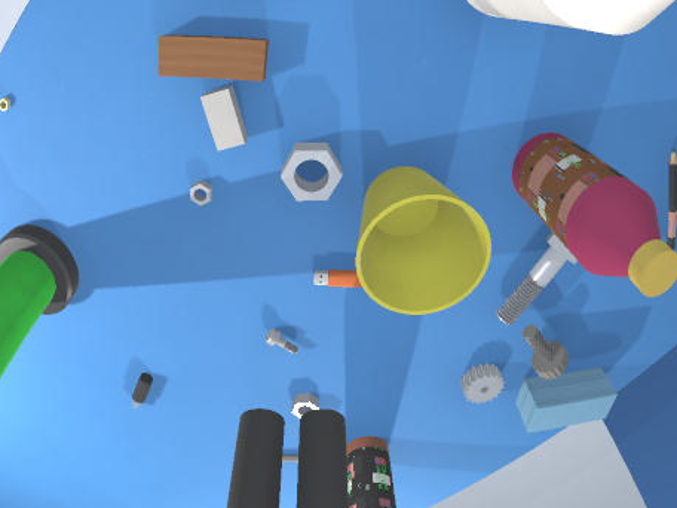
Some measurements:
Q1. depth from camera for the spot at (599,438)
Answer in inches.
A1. 81.7 in

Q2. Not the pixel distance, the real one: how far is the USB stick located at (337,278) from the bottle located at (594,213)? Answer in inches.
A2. 8.3 in

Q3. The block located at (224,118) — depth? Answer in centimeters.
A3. 30.6 cm

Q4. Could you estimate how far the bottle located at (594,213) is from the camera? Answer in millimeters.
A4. 243 mm

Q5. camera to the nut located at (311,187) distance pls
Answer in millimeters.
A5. 339 mm

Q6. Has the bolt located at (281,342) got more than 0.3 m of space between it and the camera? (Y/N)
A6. Y

